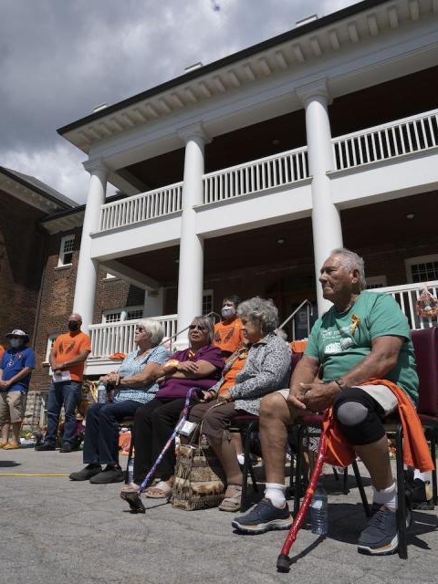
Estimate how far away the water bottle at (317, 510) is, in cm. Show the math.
Edge pixels: (318, 484), (320, 535)
Real size ≈ 26.7 cm
Size in the image = √((320 - 318)² + (535 - 484)²) = 51 px
Focal length ≈ 430 px
Distance = focal length × real size / size in the image = 430 × 26.7 / 51 = 225.1 cm
